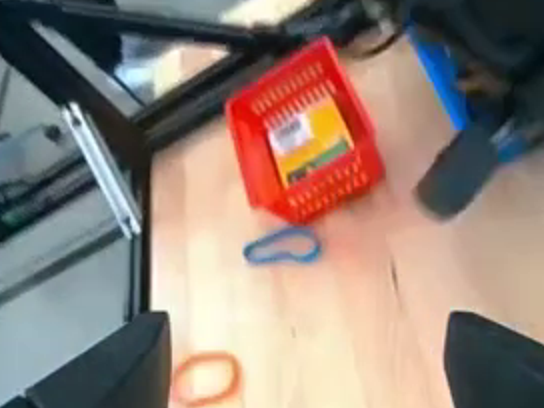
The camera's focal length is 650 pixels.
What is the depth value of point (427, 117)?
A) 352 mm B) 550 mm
B
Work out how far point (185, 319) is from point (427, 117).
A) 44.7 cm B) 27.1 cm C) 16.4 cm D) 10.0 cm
B
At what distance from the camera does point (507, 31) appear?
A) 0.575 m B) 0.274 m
B
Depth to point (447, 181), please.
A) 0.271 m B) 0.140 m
A
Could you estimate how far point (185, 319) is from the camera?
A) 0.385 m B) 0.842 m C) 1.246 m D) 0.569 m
D
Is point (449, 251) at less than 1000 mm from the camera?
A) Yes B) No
A
